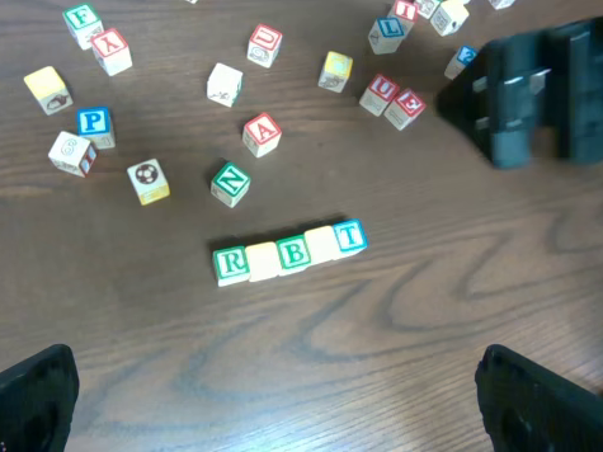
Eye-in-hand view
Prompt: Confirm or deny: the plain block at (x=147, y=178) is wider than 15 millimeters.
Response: Yes

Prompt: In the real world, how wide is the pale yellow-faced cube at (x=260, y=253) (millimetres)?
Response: 29 millimeters, roughly.

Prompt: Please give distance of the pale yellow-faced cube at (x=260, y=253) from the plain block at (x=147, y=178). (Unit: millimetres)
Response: The distance is about 131 millimeters.

